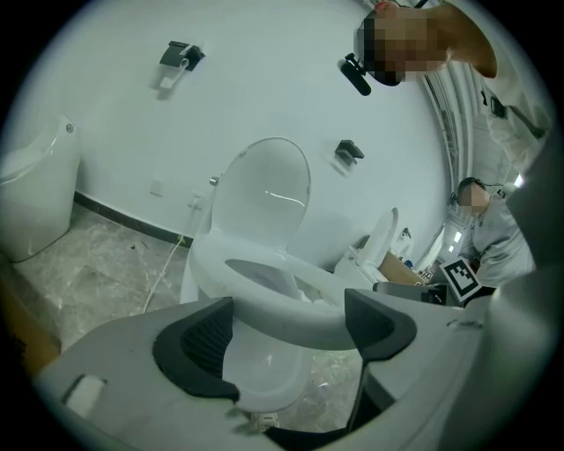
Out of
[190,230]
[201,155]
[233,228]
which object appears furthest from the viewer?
[190,230]

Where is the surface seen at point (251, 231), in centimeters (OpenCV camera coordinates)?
(-12.1, 2.2, 48.8)

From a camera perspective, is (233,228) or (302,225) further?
(302,225)

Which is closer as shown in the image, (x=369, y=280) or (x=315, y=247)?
(x=369, y=280)

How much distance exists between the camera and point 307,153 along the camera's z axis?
733 millimetres

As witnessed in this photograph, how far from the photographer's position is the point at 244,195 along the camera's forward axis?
443 mm

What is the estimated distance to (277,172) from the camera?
46.3 cm

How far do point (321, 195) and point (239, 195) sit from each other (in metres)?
0.63

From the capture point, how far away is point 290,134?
655 millimetres

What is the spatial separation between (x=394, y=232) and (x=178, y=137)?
5.127 ft

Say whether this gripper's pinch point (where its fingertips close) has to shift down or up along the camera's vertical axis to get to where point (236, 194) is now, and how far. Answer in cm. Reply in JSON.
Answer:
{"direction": "up", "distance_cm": 15.9}

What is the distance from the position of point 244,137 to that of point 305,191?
437 millimetres

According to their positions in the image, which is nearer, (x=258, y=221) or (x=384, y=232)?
(x=258, y=221)

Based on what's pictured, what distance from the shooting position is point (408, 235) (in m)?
1.56

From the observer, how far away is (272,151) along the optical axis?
433 mm

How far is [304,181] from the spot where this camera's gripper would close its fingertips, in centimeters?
47.2

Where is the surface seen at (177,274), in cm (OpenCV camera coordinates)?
(-58.7, 27.2, 59.5)

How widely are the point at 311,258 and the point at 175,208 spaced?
3.630 feet

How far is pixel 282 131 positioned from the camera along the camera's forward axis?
0.64 m

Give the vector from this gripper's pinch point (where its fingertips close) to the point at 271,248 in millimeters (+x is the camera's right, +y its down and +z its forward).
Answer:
(-57, 43, 424)

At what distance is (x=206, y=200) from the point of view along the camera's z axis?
689 mm

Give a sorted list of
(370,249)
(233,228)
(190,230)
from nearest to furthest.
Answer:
(233,228), (190,230), (370,249)

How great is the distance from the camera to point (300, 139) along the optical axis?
0.68 metres

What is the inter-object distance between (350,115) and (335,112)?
12.2 cm

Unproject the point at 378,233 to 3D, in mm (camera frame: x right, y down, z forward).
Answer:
(658, 60, 814)

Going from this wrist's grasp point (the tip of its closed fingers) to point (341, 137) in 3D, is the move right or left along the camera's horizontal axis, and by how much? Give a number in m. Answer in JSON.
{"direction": "right", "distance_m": 0.364}

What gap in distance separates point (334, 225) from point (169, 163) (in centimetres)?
120.4
